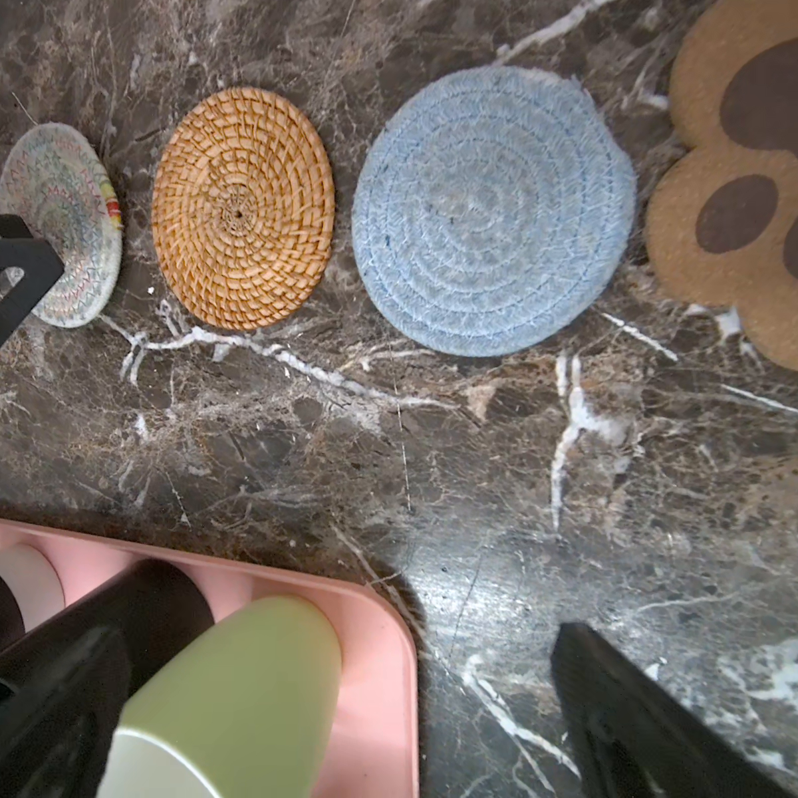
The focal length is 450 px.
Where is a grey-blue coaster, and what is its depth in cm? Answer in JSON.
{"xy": [493, 201], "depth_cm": 17.7}
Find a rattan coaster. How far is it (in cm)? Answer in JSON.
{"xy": [245, 197], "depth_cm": 21.9}
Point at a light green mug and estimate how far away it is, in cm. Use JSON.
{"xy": [223, 729], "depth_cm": 15.8}
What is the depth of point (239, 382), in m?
0.242
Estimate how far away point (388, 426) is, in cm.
21.5
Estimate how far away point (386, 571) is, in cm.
22.7
